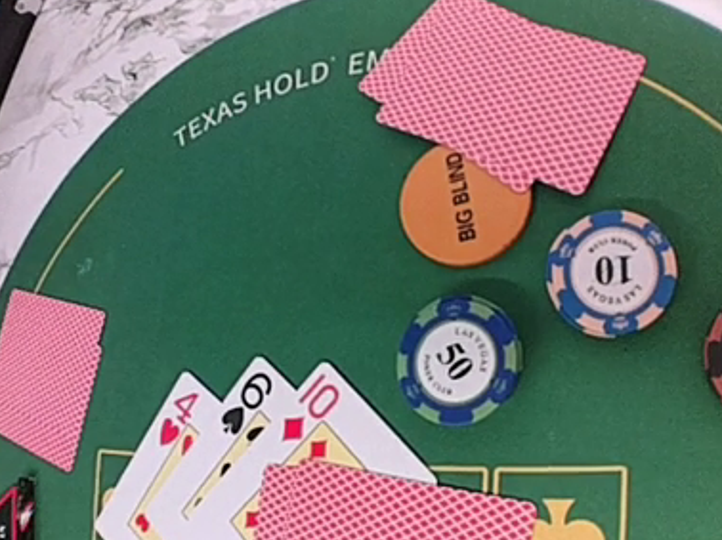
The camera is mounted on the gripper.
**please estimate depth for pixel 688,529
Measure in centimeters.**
17 centimeters, roughly.

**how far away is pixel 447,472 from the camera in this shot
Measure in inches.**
8 inches or so.

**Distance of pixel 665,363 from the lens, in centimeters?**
Approximately 19 centimeters.

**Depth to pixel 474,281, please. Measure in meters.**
Around 0.23 meters.

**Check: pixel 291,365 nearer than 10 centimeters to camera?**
no

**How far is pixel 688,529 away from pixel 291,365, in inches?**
6 inches or so.

